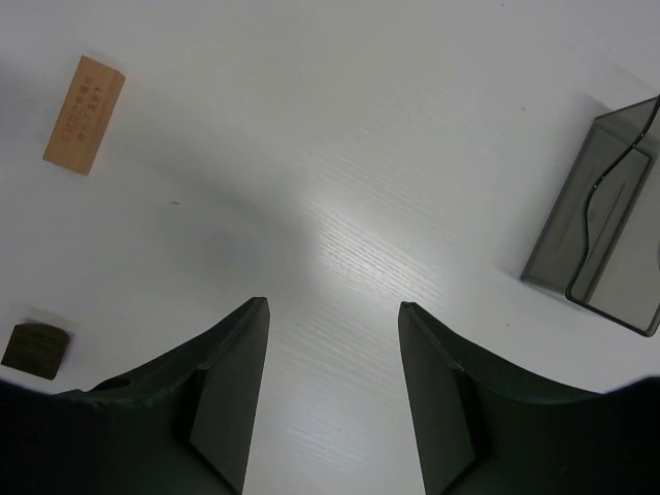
Between the point at (x=593, y=221) and the tray seen at (x=608, y=227), the distance is 16 mm.
The photo places the point at (x=625, y=73) at a depth of 340 mm.
The z-distance from the camera to the tray seen at (x=608, y=227) is 350 mm.
The camera's distance to the point at (x=370, y=190) comes out to 316 mm.
From the viewpoint of this photo, the point at (x=593, y=221) is 348 mm away.
Measured from the camera, the point at (x=419, y=39) is 311 mm away.
